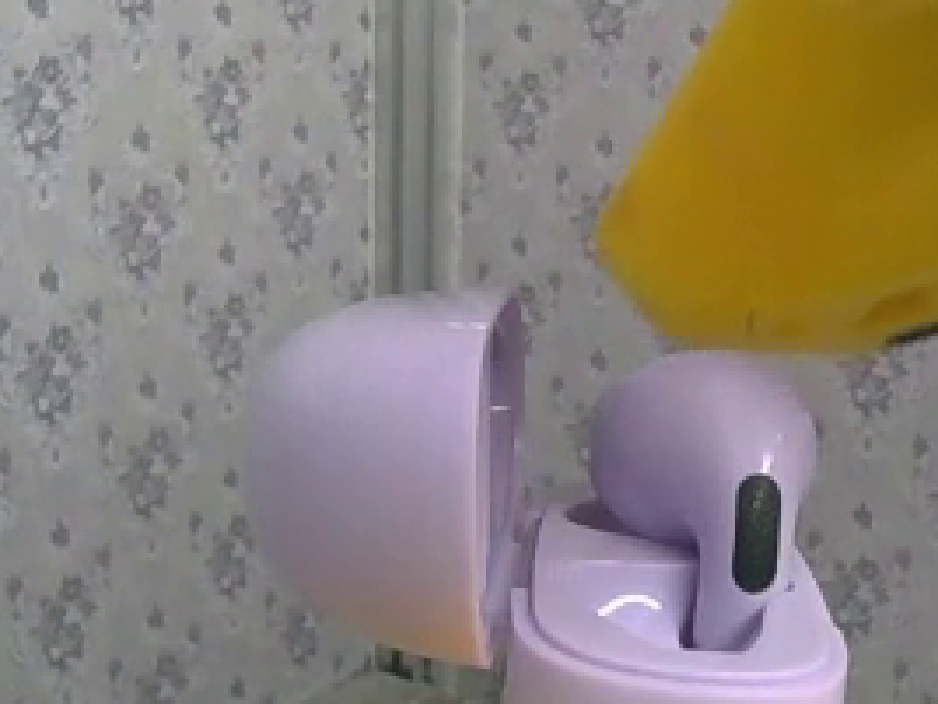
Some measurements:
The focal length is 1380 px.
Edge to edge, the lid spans 16 millimetres.
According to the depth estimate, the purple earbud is 82 millimetres from the camera.
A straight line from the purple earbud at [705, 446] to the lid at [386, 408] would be 19 millimetres long.
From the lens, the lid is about 77 millimetres away.
